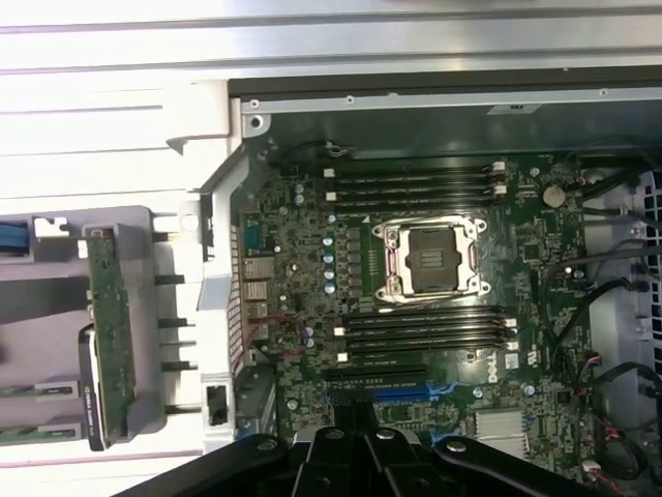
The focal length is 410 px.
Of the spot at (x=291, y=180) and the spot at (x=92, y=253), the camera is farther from the spot at (x=291, y=180).
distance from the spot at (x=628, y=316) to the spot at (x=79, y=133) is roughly 0.538 meters
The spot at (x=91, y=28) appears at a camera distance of 0.379 meters.
